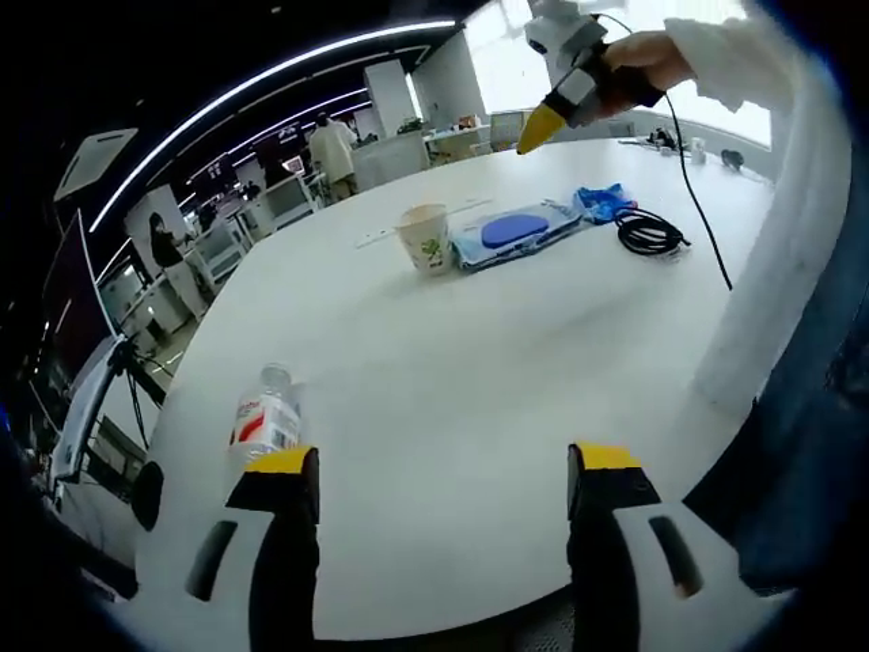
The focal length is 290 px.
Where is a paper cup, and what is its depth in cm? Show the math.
Pixel: (421, 230)
Endpoints: (403, 244), (447, 237)
Size in pixels = sqrt((447 - 403)^2 + (244 - 237)^2) = 45 px
Actual size ≈ 5.5 cm
Distance from the camera = focal length * actual size / size in pixels = 290 * 5.5 / 45 = 35.4 cm
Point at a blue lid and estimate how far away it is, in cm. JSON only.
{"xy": [505, 230], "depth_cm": 39.8}
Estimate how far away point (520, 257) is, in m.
0.363
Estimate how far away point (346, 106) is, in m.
4.461
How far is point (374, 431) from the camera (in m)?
0.219
